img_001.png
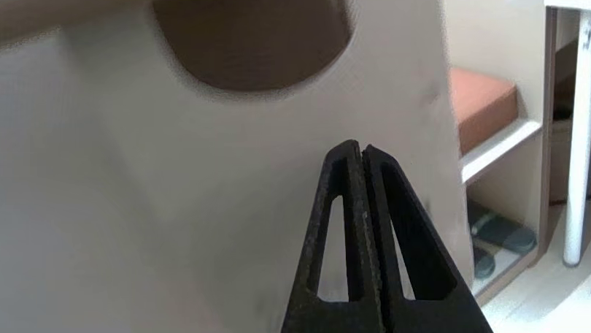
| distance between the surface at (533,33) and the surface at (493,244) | 55.1 cm |
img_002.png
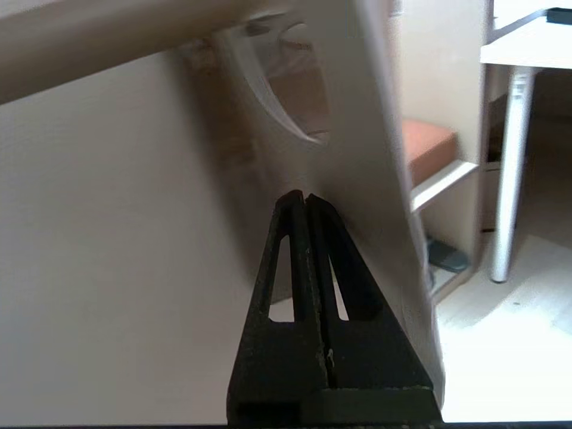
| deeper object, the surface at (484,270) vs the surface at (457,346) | the surface at (484,270) |
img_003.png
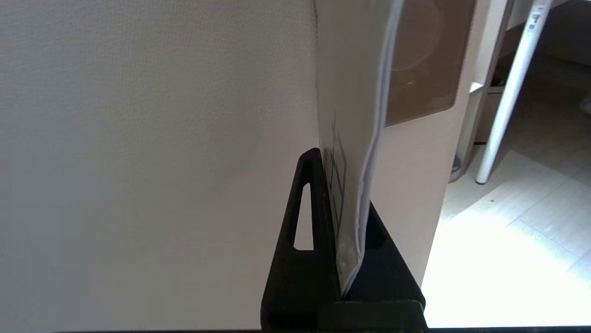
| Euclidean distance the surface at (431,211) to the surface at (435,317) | 76.4 cm |
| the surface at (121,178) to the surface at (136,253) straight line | 6.5 cm |
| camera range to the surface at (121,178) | 16.8 cm |
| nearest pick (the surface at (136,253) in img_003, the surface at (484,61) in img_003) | the surface at (136,253) in img_003 |
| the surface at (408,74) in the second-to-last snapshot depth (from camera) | 108.1 cm |
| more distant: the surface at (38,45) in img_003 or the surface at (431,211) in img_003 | the surface at (431,211) in img_003 |
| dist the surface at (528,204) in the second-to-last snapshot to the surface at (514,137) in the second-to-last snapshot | 66.2 cm |
